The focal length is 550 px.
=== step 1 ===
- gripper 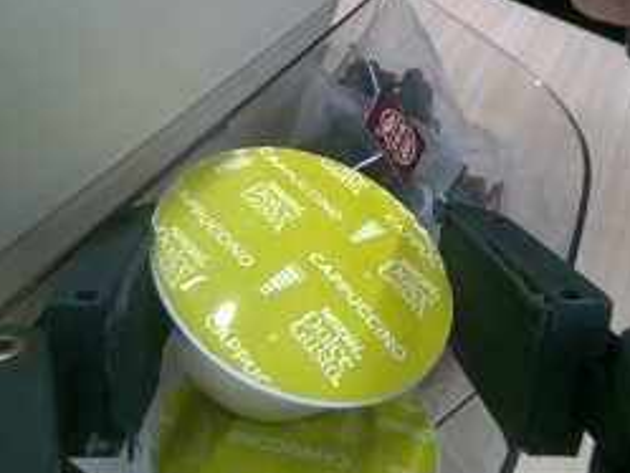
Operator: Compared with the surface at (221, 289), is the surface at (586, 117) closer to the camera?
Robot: no
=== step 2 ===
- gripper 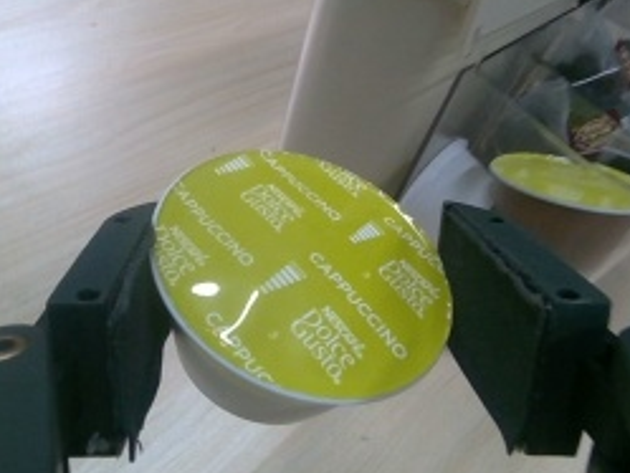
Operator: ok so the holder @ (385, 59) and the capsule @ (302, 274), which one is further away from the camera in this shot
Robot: holder
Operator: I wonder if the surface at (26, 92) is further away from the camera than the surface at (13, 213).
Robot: yes
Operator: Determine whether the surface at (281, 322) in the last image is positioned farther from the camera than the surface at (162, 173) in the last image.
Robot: no
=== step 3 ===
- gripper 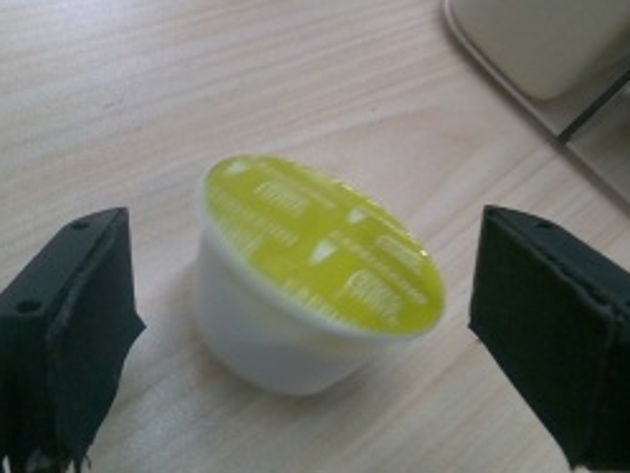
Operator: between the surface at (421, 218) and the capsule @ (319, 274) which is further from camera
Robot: surface at (421, 218)
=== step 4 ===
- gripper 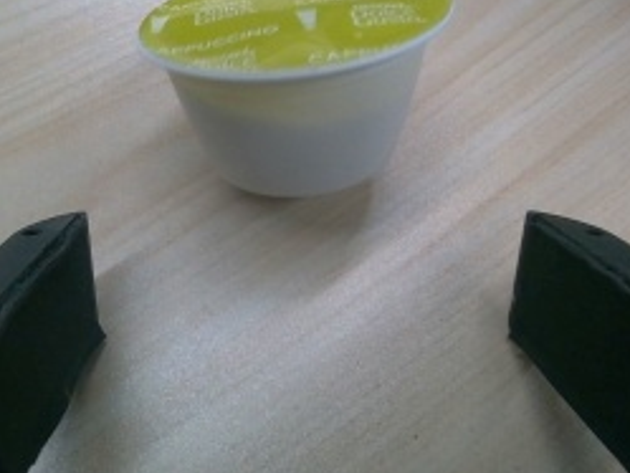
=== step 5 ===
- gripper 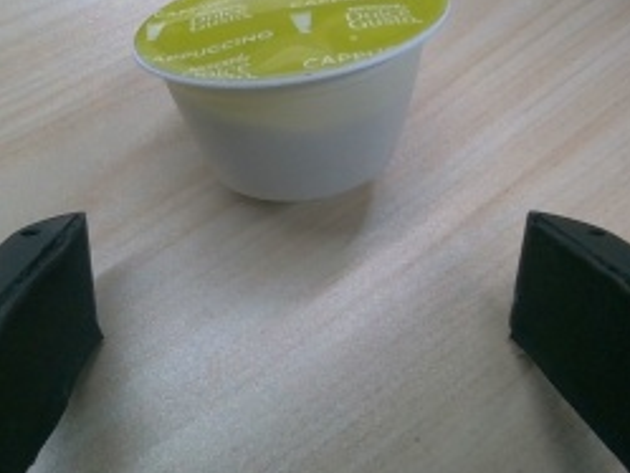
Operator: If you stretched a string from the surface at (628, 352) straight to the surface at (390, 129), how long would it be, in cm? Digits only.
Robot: 5.1
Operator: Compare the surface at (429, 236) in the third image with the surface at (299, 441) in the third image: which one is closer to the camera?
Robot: surface at (299, 441) in the third image
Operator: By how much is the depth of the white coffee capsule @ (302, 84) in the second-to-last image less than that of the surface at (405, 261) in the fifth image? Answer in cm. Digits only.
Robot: 3.0
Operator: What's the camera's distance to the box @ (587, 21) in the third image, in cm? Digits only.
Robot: 17.5
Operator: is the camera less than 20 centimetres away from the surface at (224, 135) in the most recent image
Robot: yes
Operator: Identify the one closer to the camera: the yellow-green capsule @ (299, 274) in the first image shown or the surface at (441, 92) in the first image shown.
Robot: yellow-green capsule @ (299, 274) in the first image shown
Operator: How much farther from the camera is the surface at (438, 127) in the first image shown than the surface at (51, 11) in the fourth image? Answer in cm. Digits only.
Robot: 4.0
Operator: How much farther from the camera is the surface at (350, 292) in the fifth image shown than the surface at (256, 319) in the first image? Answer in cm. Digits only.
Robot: 3.2
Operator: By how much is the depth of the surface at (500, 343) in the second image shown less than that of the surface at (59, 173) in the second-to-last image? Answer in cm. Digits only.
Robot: 2.8
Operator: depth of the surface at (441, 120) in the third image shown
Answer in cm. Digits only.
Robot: 18.9
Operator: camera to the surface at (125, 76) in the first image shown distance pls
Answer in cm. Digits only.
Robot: 8.9
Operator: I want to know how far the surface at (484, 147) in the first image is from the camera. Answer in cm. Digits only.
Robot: 17.4
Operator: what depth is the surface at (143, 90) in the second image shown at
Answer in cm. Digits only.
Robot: 31.5
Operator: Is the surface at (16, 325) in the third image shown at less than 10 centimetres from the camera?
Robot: yes
